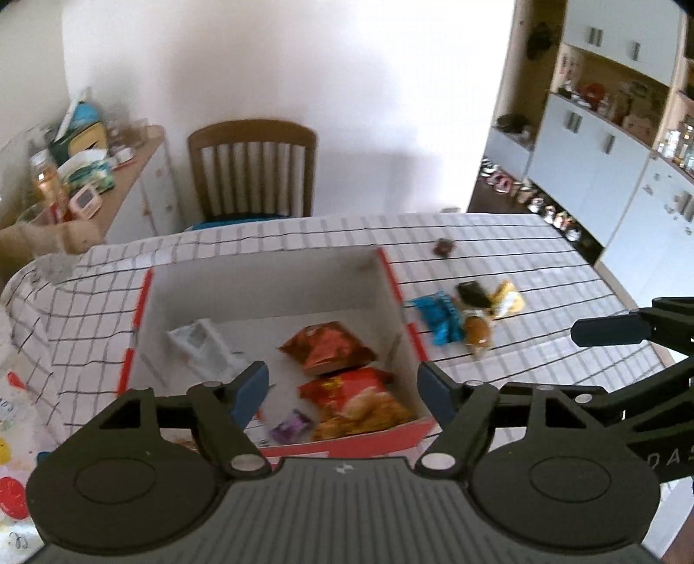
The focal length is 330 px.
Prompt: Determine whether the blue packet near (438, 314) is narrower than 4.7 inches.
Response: Yes

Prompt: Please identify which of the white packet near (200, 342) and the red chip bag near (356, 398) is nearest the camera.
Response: red chip bag

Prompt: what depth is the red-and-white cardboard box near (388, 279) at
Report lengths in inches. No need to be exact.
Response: 13

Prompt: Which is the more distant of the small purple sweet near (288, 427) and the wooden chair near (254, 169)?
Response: wooden chair

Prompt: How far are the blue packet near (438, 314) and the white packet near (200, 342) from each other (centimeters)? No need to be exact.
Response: 29

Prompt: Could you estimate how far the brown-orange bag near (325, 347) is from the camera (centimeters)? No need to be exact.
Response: 31

